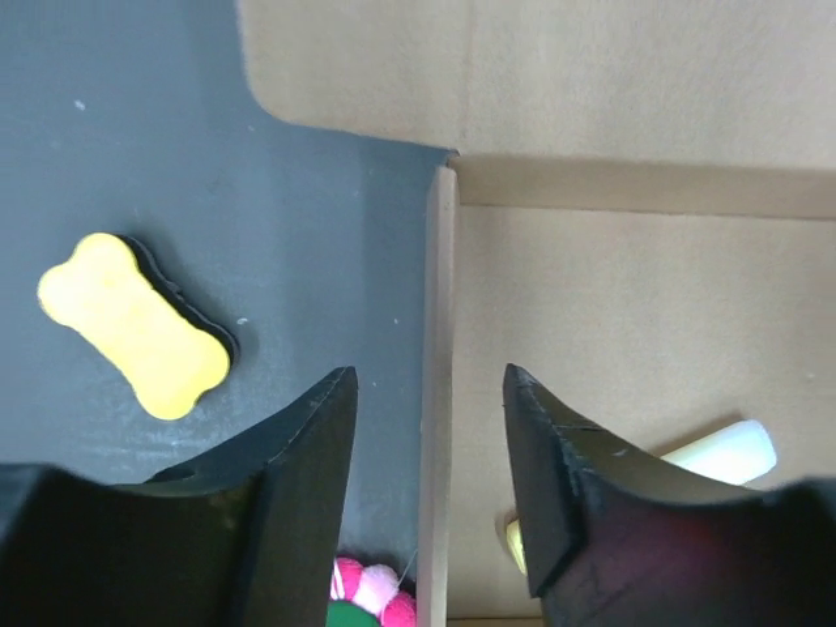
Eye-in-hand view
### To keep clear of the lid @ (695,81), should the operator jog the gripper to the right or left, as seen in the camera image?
Left

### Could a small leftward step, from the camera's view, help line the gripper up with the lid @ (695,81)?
No

